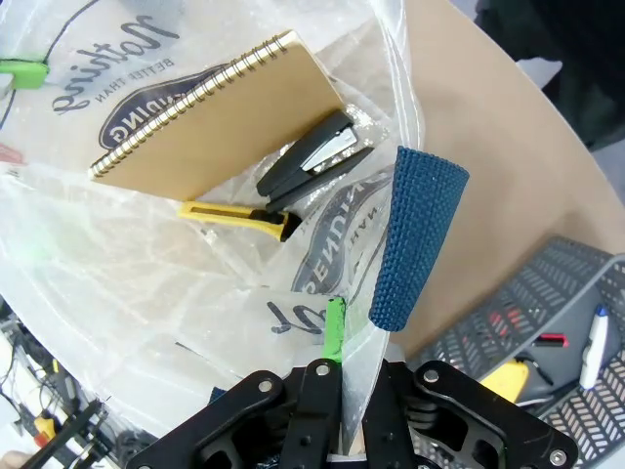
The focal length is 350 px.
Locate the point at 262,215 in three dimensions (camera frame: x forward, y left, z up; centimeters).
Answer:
(34.2, 5.0, 2.5)

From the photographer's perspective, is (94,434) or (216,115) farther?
(94,434)

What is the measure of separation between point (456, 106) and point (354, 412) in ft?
1.038

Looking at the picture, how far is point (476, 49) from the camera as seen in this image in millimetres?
295

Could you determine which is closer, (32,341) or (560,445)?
(560,445)

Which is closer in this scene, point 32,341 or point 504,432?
point 504,432

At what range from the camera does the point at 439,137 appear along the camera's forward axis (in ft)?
1.065

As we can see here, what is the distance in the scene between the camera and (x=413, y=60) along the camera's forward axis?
31.1cm

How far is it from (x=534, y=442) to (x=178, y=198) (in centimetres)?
36.1

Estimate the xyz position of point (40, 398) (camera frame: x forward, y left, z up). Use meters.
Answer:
(0.719, 0.780, -0.449)

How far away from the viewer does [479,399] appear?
84mm

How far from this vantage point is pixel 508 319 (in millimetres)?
277

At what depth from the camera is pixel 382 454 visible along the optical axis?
7.0 cm

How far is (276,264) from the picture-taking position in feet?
1.175

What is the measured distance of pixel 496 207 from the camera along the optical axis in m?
0.328

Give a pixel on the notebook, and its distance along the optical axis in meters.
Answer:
(225, 117), 0.248 meters

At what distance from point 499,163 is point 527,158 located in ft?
0.110

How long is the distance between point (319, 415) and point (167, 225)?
29.9 cm
